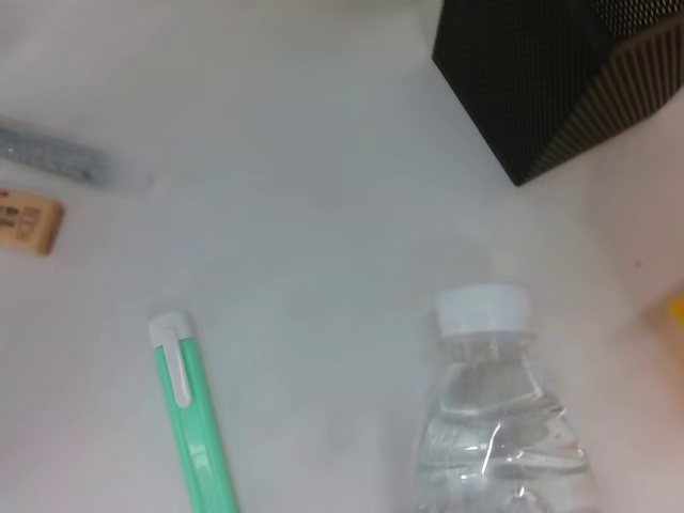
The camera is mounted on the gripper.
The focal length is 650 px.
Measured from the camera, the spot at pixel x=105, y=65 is 0.29 metres away.
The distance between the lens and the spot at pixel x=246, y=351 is 0.25 metres.
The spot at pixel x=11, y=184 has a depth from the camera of 0.28 metres.
